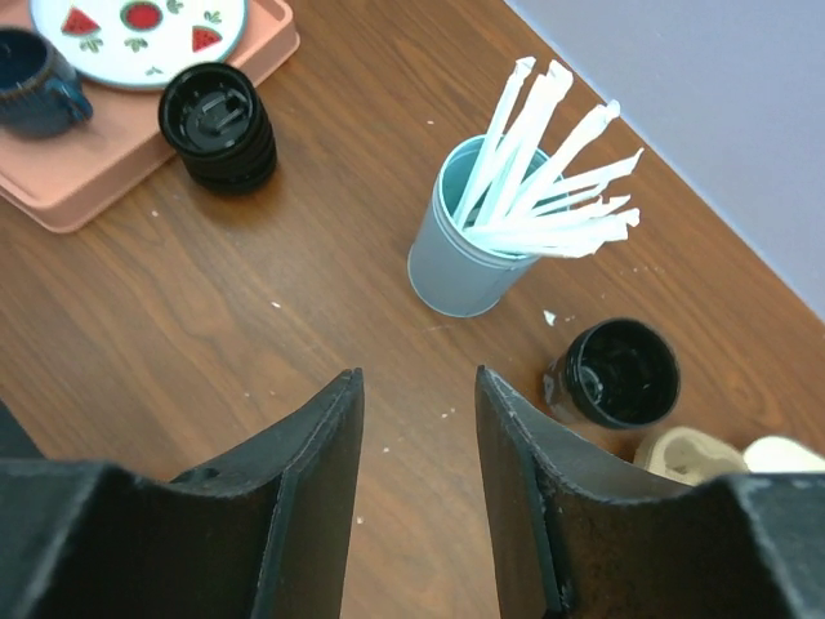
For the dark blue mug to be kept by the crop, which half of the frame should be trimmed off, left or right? right
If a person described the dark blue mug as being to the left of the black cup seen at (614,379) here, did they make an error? no
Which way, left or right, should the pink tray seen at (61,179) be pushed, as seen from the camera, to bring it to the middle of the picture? right
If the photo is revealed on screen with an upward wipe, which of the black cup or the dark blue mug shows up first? the black cup
